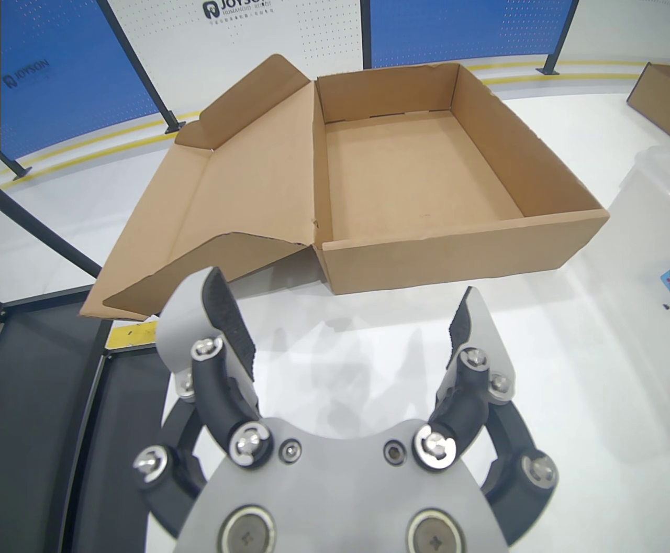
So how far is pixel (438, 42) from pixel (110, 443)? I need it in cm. ~234.6cm
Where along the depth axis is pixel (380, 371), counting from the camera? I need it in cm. ~19.3cm
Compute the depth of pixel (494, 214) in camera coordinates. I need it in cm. ~25.9cm
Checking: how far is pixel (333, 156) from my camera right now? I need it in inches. ~13.6in
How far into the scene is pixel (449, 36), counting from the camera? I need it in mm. ~1496mm
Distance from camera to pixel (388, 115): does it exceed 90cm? nope
